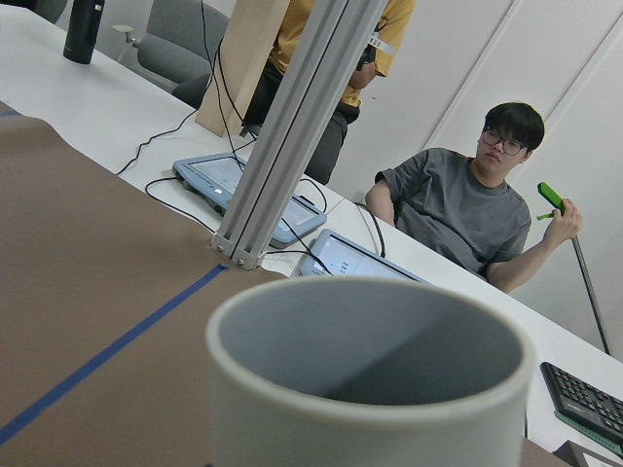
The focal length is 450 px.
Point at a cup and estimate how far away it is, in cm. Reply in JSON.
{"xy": [338, 372], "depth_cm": 15.7}
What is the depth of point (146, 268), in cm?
50.9
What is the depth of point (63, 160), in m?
0.615
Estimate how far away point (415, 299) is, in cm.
14.7
